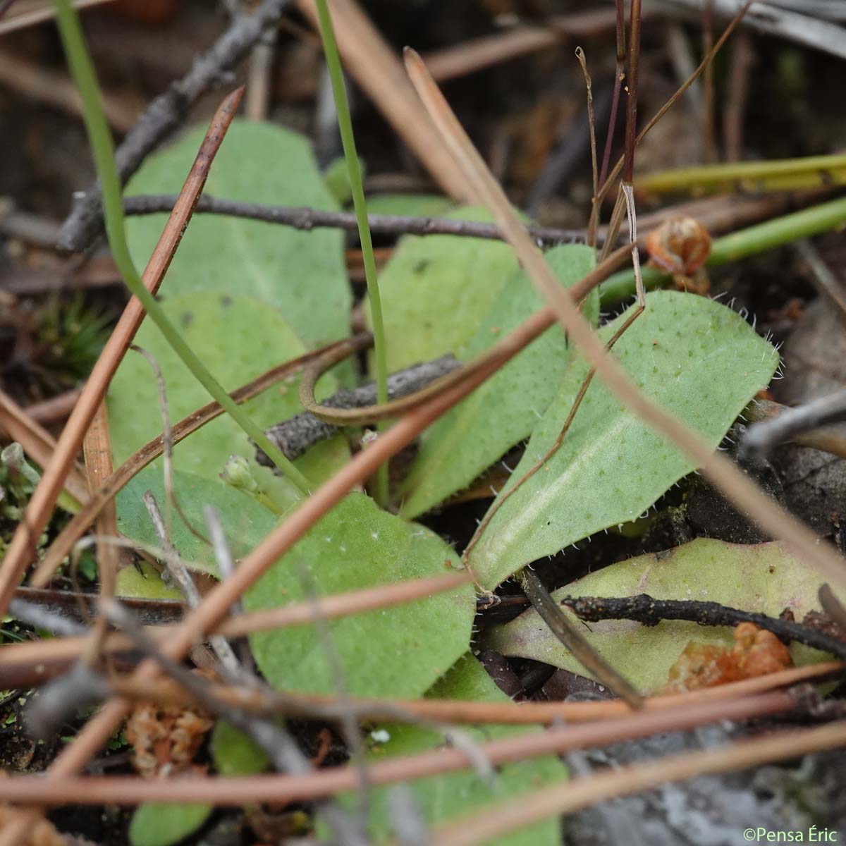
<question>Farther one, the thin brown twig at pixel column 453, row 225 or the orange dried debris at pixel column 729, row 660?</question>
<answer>thin brown twig</answer>
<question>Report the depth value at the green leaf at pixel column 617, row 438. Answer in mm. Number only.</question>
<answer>76</answer>
